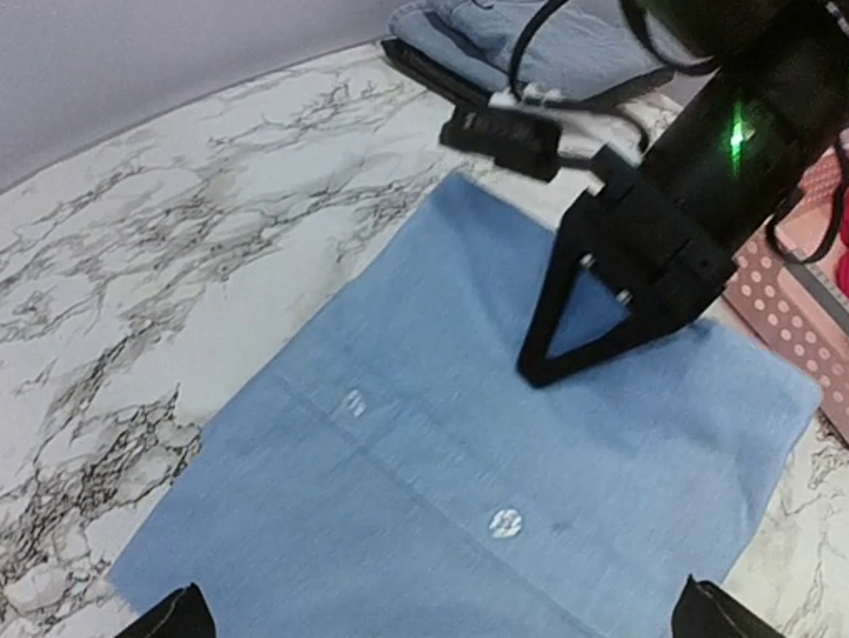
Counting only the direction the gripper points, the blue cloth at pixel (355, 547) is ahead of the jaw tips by 122 millimetres.
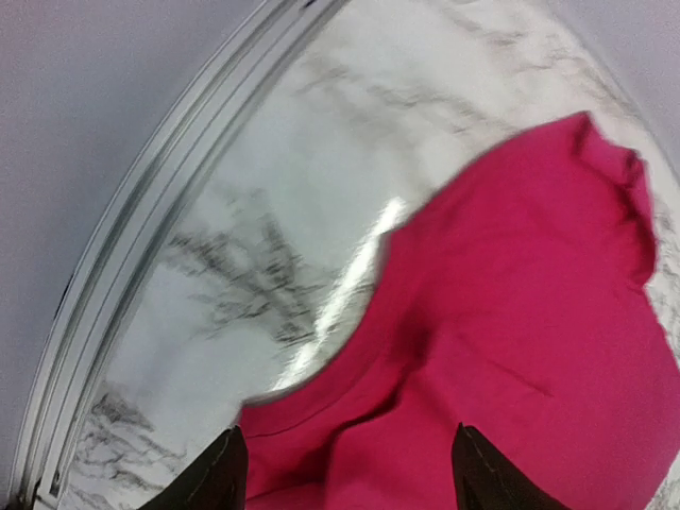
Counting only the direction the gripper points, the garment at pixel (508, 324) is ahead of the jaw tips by 139 millimetres.
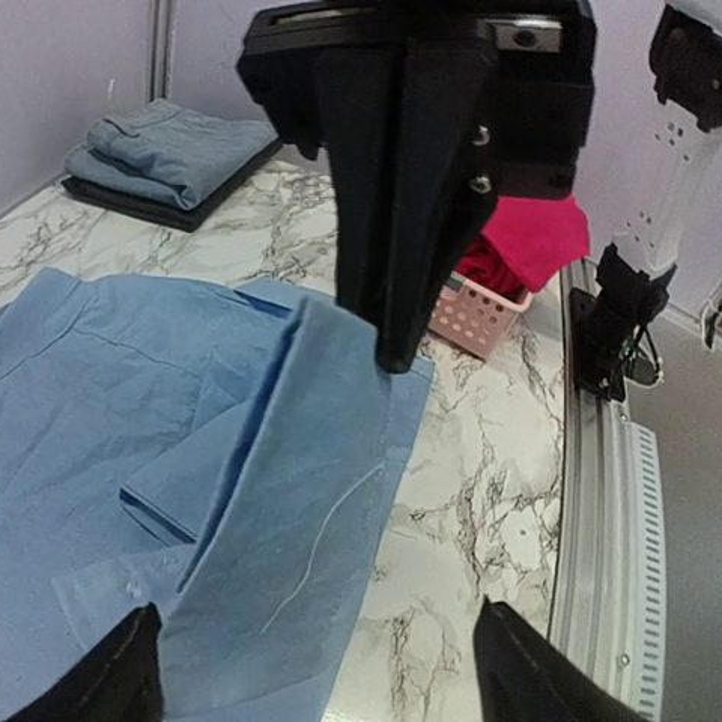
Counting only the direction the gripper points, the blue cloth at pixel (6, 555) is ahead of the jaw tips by 149 millimetres.
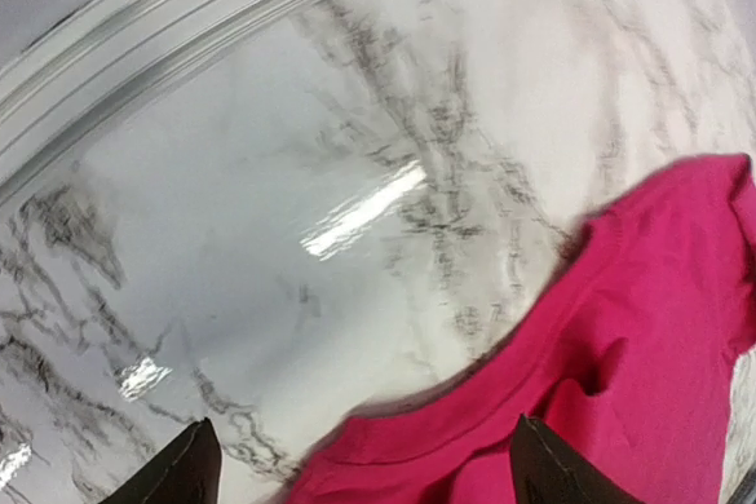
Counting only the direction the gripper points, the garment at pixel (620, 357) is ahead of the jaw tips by 67 millimetres.
